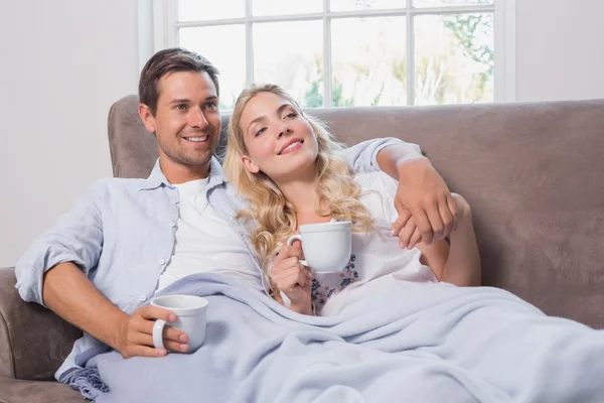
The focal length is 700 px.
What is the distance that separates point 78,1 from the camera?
2.85m

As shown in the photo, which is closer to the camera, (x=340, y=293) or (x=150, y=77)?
(x=340, y=293)

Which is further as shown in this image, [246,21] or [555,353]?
[246,21]

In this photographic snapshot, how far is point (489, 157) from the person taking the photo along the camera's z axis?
182 centimetres

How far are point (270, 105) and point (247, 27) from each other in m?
1.34

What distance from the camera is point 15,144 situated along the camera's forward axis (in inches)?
115

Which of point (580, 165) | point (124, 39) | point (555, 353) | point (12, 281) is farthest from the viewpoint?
point (124, 39)

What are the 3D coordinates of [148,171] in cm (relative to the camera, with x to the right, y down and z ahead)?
(-43, -8, 193)

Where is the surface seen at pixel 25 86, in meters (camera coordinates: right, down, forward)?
(-1.16, -0.48, 2.91)

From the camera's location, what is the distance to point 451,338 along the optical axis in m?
1.19

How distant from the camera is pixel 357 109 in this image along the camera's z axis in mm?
1972

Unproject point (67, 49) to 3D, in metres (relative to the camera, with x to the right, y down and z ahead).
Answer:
(-0.97, -0.63, 2.88)

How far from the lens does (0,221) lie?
295cm

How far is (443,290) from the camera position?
4.39 feet

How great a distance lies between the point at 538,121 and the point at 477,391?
3.55ft

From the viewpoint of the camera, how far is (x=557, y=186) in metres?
1.77

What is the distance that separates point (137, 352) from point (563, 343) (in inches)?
29.5

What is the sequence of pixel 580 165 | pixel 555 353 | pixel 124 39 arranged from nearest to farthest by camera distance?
pixel 555 353, pixel 580 165, pixel 124 39

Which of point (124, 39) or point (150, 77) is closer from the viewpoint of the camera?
point (150, 77)

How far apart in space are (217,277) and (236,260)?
0.53 ft

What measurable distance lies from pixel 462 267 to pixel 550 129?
0.51 meters

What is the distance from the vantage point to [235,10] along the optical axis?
300 centimetres

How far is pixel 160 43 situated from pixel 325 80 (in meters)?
0.72
